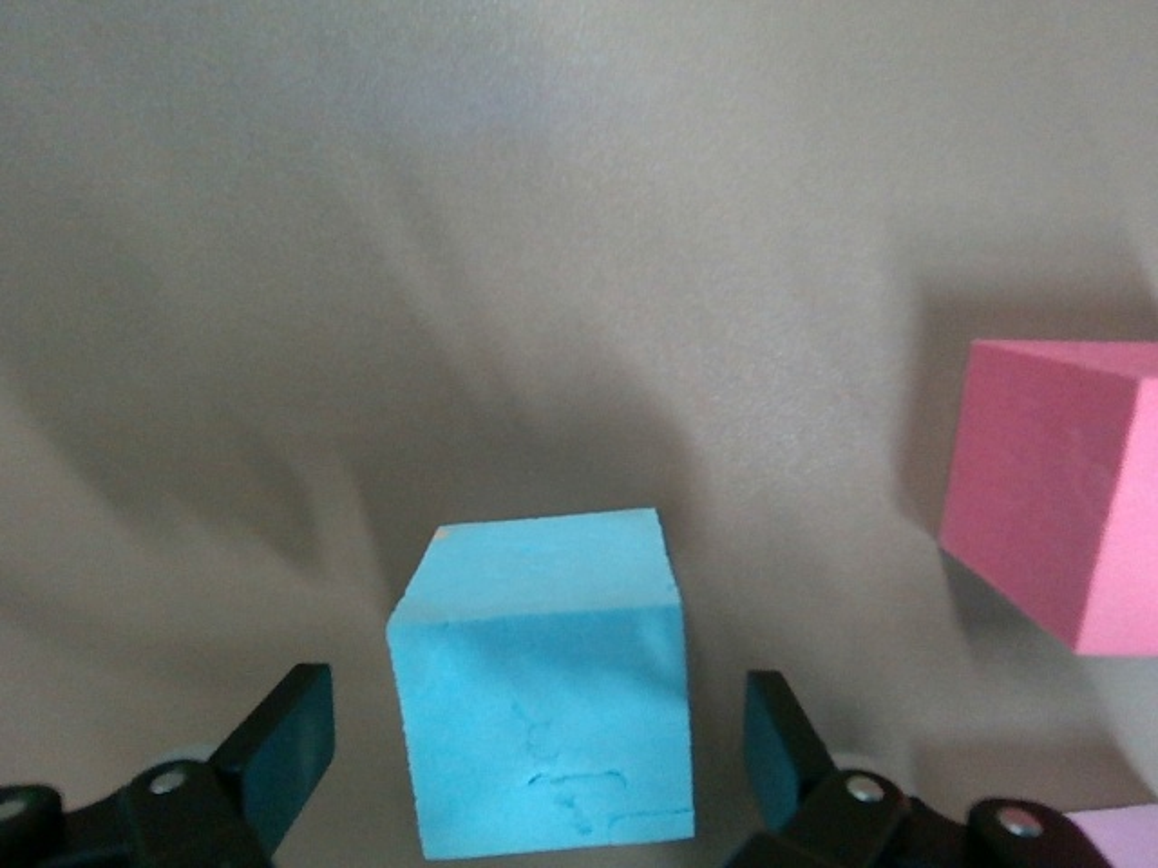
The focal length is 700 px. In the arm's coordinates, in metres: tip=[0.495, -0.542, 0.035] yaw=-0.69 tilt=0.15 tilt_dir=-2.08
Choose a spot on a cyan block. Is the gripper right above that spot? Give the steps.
Cyan block: at (545, 695)
Spot straight below the gripper: (540, 706)
Offset right in the picture ≈ 0.002 m
Offset up in the picture ≈ 0.016 m
Picture right, in the arm's axes = (cos(yaw), sin(yaw)) = (cos(-0.69), sin(-0.69)) = (0.771, -0.637)
Picture up, in the arm's axes = (-sin(yaw), cos(yaw)) = (0.637, 0.771)
Move = offset right * picture right + offset up * picture up = 0.002 * (0.771, -0.637) + 0.016 * (0.637, 0.771) = (0.012, 0.011) m
Goal = tip + move = (0.495, -0.542) + (0.012, 0.011) = (0.507, -0.531) m
Distance to move = sqrt(0.012^2 + 0.011^2) = 0.016 m
Lined up (within 0.02 m)? 0.016 < 0.02, so yes
